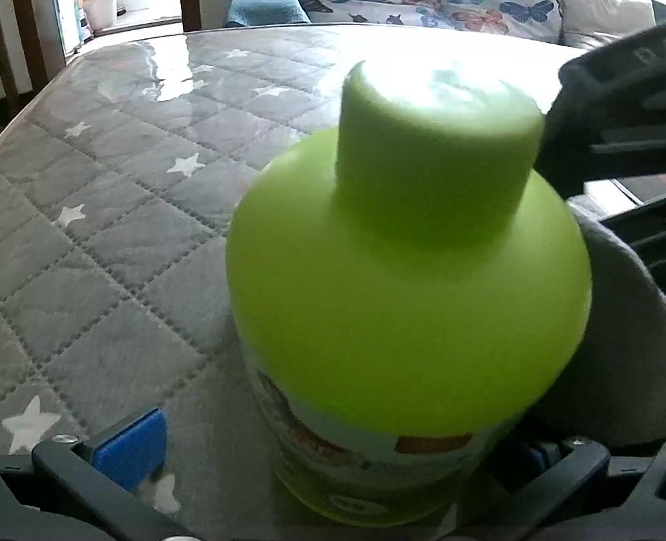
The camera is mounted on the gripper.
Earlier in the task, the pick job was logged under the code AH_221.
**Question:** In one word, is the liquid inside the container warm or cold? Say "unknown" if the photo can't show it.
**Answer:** Unknown

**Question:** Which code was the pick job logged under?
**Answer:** The pick job was logged under the code AH_221.

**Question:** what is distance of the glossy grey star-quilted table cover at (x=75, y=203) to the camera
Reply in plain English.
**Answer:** Looking through the camera, the glossy grey star-quilted table cover at (x=75, y=203) is about 33.4 centimeters away.

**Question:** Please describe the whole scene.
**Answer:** A lime green bottle with a label stands on a table with a grey quilted cover patterned with white stars. Dark gripper parts show along the bottom and right edges, one with a blue pad. In the background there are cushions or fabric with a butterfly pattern and an open doorway.

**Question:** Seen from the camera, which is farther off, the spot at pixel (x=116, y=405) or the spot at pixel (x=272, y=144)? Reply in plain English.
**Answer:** Looking at the spot at pixel (x=116, y=405) and the spot at pixel (x=272, y=144), the one further back is the spot at pixel (x=272, y=144).

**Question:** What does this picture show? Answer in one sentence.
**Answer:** It shows a lime green bottle on a table with a grey star-patterned cover, seen between the parts of a gripper.

